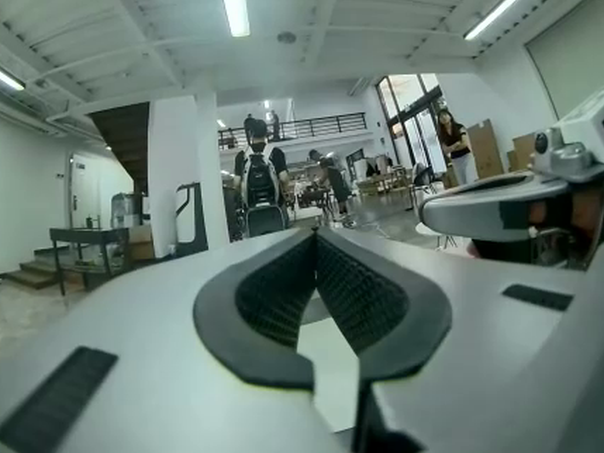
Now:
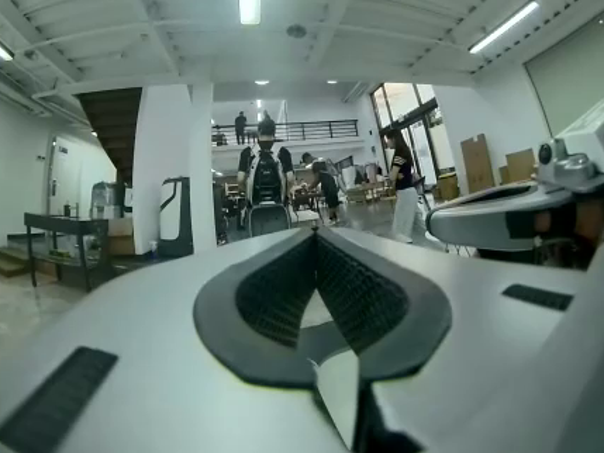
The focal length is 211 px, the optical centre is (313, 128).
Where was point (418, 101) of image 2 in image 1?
[423, 90]
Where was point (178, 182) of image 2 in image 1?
[190, 187]
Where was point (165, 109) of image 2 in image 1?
[173, 120]
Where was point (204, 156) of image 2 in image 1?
[213, 161]
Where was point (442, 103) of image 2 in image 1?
[446, 90]
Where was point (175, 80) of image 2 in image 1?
[180, 92]
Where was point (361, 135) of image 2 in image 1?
[369, 128]
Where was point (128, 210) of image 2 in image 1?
[147, 217]
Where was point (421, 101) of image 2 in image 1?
[426, 90]
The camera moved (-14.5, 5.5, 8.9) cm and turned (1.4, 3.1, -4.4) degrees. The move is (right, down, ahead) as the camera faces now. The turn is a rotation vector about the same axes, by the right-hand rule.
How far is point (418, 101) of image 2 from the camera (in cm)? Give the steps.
In image 1: (423, 90)
Lens distortion: too large to triangulate
Depth by eye ~ 567.1 cm
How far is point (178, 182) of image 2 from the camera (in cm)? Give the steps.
In image 1: (190, 187)
Lens distortion: too large to triangulate
Depth by eye ~ 243.8 cm
